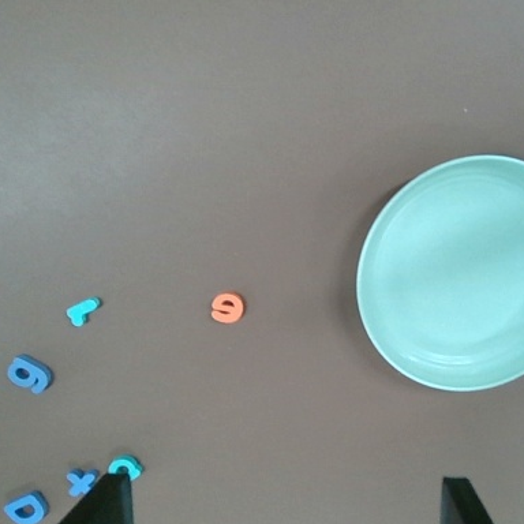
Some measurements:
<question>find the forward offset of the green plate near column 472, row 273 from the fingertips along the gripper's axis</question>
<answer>292 mm</answer>
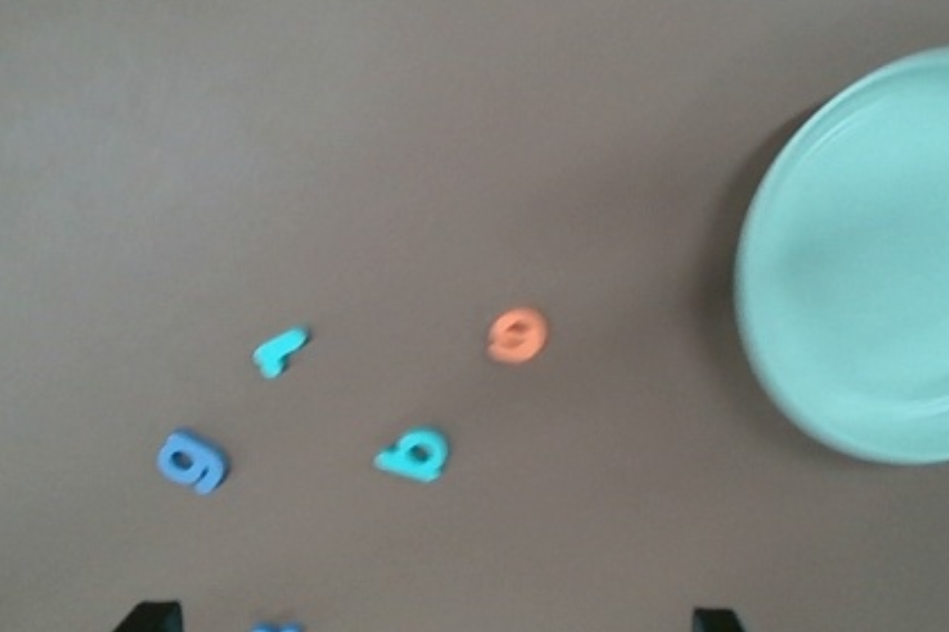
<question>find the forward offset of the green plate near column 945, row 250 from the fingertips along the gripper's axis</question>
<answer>274 mm</answer>
